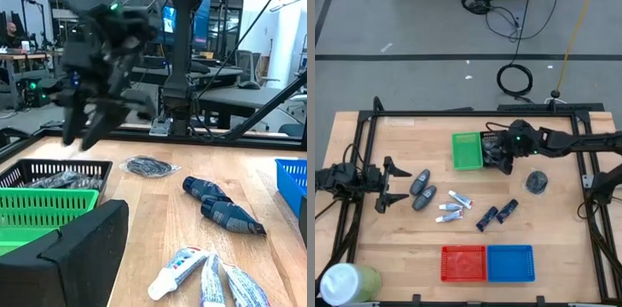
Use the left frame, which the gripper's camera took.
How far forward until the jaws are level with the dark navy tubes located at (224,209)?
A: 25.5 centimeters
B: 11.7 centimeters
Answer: A
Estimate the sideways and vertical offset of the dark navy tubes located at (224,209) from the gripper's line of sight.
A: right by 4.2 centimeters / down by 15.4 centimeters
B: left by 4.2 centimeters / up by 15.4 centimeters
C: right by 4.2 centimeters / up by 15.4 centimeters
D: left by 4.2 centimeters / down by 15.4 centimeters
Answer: A
